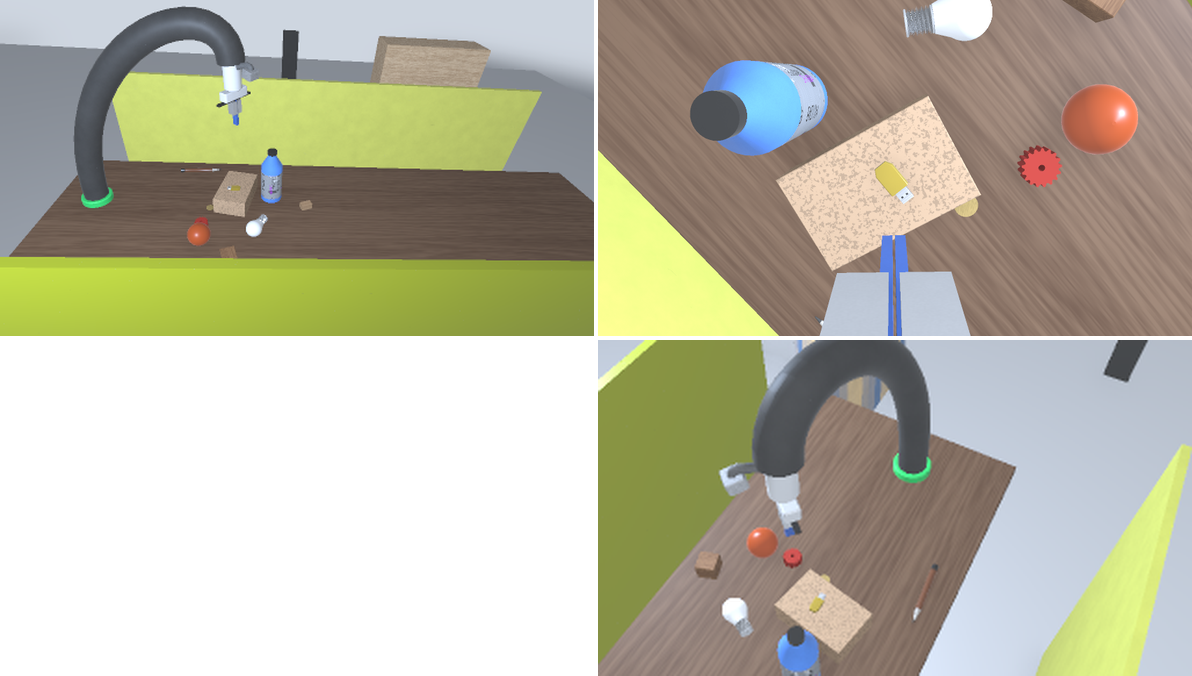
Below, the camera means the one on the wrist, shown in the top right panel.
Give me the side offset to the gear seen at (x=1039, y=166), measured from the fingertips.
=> Right by 14.9 cm
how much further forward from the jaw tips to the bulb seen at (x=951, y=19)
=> 26.1 cm
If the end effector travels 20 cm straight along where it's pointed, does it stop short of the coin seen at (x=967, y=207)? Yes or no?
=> Yes
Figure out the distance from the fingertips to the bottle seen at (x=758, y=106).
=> 17.9 cm
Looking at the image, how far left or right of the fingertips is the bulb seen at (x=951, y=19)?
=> Right by 5.1 cm
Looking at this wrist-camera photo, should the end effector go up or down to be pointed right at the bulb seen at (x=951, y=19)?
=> Up
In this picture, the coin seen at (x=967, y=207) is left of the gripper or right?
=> Right
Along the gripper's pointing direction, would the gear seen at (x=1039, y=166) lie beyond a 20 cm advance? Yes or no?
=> Yes
